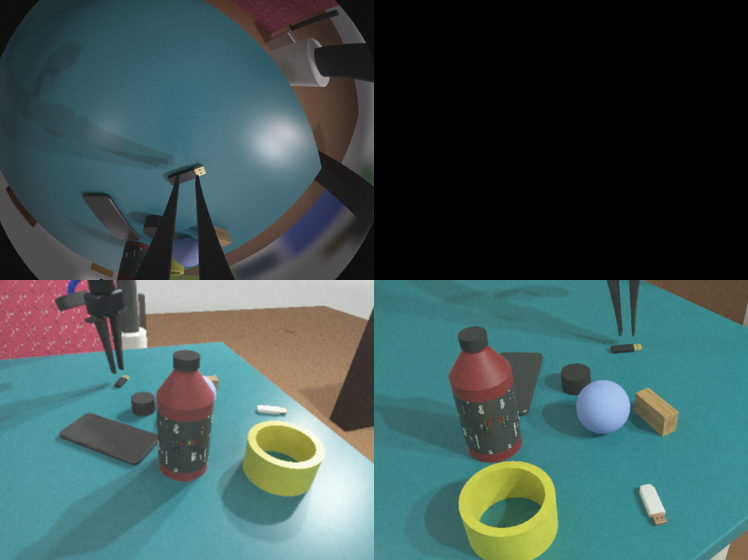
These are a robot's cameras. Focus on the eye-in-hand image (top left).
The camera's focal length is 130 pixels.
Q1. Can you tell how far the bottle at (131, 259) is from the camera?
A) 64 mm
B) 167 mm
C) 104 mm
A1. B

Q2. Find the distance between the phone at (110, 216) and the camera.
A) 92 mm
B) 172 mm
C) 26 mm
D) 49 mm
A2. B

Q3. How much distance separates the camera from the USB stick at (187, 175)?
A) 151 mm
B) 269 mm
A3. A

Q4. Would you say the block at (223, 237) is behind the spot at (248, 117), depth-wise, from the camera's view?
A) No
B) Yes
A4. B

